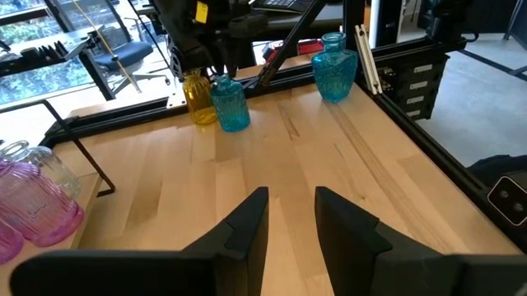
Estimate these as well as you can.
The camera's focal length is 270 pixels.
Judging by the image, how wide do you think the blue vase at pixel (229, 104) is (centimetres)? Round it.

6 cm.

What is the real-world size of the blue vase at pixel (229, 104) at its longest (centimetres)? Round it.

11 cm.

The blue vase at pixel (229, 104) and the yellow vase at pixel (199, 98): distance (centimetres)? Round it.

7 cm.

